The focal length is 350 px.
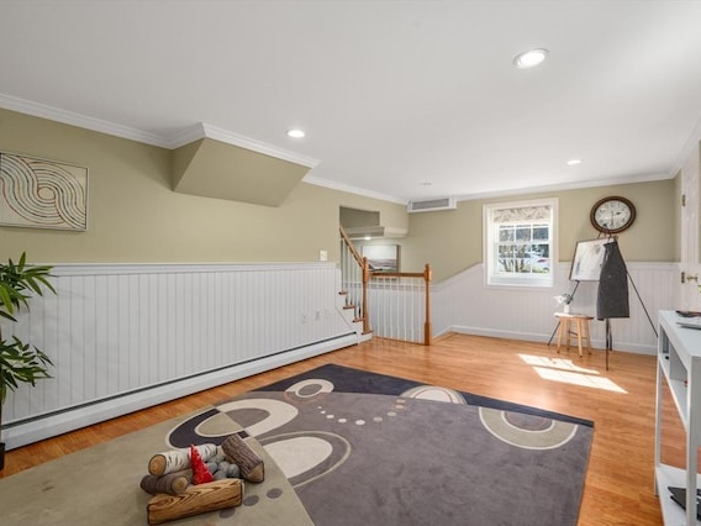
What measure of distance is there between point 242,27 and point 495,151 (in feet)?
8.61

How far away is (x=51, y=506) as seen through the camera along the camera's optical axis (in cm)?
179

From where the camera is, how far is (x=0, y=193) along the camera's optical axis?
7.75 feet

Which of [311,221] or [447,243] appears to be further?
[447,243]

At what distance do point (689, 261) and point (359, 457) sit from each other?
3658 millimetres

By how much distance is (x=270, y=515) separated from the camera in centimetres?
167

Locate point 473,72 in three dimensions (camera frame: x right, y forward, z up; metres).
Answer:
(0.70, 1.97, 1.09)

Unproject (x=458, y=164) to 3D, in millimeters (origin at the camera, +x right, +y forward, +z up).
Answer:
(1236, 3935, 1118)

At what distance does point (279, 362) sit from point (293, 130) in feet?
8.14

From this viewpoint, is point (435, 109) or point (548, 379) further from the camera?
point (548, 379)

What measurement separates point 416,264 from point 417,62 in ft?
15.9

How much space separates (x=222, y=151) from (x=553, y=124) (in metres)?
2.75

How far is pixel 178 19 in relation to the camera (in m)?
1.59

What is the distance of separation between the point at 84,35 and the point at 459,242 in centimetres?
530

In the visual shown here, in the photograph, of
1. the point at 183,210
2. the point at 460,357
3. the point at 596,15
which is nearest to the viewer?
the point at 596,15

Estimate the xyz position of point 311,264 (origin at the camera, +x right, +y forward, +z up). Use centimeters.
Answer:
(-49, 451, -2)

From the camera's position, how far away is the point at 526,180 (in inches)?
184

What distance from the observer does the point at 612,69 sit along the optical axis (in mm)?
1906

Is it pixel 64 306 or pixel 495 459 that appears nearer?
pixel 495 459

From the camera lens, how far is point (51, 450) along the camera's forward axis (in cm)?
237

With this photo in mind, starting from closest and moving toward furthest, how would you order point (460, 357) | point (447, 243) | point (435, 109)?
point (435, 109) < point (460, 357) < point (447, 243)

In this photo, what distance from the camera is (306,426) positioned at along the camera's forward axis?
2511mm

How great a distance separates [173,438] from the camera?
2433 mm
